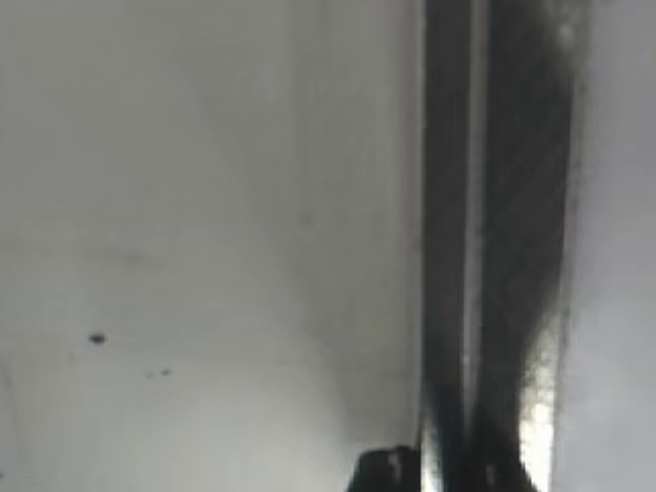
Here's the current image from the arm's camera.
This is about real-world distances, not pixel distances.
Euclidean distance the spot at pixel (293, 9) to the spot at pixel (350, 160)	1.7 cm
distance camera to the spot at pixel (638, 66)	10.2 cm
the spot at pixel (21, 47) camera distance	10.4 cm
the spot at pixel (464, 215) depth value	11.0 cm
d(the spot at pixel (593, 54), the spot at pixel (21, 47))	5.8 cm
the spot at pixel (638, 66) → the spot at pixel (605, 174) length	1.2 cm
